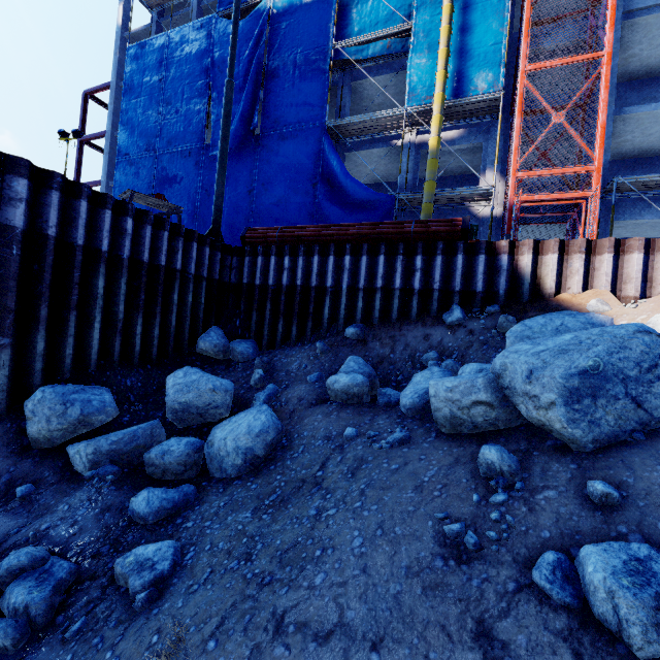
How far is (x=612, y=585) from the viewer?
5.99ft

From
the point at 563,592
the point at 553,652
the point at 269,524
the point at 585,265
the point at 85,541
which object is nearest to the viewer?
the point at 553,652

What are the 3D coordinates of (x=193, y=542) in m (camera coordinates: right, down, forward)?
(-1.62, 2.53, 3.91)

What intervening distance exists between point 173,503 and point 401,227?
8042 millimetres

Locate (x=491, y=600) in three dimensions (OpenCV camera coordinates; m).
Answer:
(1.10, 1.84, 2.24)

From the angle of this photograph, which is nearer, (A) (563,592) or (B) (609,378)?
(A) (563,592)

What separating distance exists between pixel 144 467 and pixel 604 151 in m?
19.2

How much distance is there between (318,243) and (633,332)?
812 centimetres

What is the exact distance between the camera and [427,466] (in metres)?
3.72

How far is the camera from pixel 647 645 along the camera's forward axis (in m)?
1.66

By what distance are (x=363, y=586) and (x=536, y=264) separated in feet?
25.3

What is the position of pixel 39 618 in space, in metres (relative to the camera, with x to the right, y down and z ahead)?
(-2.90, 2.88, 3.30)

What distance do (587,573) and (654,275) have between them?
24.9 feet

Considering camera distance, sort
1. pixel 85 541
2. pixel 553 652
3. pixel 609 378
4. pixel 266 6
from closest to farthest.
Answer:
1. pixel 553 652
2. pixel 609 378
3. pixel 85 541
4. pixel 266 6

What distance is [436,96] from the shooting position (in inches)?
550

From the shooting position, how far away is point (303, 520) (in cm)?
361

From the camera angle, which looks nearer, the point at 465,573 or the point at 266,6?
the point at 465,573

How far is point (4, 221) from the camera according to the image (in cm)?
575

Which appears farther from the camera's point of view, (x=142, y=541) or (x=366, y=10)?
(x=366, y=10)

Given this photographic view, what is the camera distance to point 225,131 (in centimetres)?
1133

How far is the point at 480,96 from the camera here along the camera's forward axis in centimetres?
1401

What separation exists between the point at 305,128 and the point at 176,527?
18.4 metres

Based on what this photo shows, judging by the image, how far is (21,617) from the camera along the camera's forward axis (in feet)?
10.8
